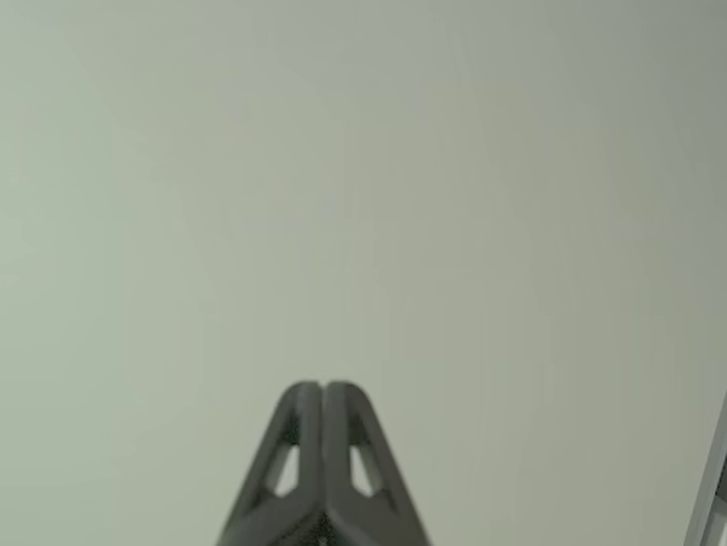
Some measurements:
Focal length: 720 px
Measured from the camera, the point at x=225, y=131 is 709 mm away.
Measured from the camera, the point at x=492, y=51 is 696 mm away.
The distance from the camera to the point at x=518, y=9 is 687 mm.
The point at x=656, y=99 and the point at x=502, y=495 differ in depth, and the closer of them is the point at x=656, y=99.
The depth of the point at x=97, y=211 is 727 mm.
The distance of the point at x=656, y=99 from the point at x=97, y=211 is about 559 mm.
